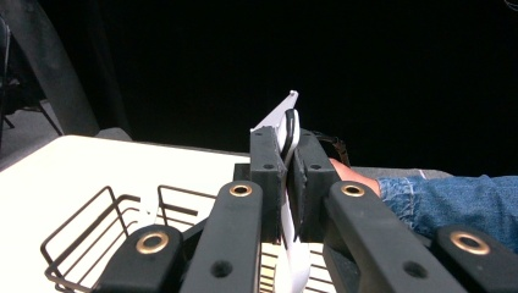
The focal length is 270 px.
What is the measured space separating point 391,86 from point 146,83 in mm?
1089

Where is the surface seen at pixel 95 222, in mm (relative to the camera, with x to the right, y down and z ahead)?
(-131, 61, 210)

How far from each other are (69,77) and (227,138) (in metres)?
0.812

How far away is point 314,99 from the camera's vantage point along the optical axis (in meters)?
1.124

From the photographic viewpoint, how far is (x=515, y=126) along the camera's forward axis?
102.4 cm

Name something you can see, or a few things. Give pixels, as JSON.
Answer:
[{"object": "basket", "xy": [110, 225]}, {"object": "spoon", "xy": [287, 131]}]

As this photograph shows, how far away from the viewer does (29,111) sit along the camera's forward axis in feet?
6.925

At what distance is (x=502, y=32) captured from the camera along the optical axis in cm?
87.1

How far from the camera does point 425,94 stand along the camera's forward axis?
101.6cm

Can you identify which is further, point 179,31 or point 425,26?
point 179,31

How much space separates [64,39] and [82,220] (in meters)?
1.235

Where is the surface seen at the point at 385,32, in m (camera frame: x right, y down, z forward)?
(0.448, -0.406, 0.933)

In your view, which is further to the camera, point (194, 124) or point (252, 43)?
point (194, 124)

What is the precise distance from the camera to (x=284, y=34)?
39.63 inches

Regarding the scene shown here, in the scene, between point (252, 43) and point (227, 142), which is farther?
point (227, 142)

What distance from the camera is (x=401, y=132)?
1.121 metres

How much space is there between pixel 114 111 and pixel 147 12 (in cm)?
59.8

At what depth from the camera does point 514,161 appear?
3.611 feet
